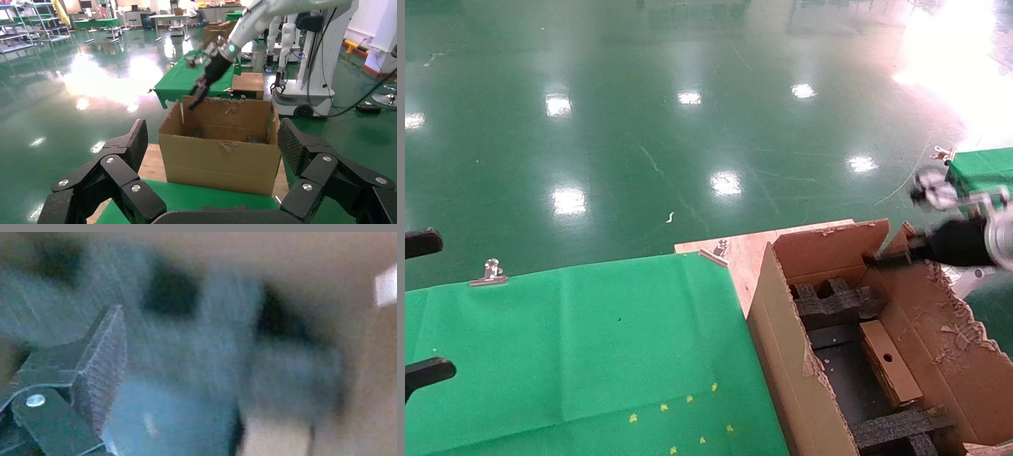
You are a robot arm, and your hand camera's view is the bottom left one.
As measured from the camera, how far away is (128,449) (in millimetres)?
380

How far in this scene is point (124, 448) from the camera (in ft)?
1.247

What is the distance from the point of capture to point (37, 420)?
0.100 meters

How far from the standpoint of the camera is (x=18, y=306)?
0.305 meters

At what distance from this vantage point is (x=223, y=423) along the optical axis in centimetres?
37.4

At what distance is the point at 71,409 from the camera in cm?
10.3

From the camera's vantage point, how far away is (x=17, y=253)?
31.8 centimetres

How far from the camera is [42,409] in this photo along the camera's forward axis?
0.103 m

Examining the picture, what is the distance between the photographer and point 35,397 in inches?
4.23
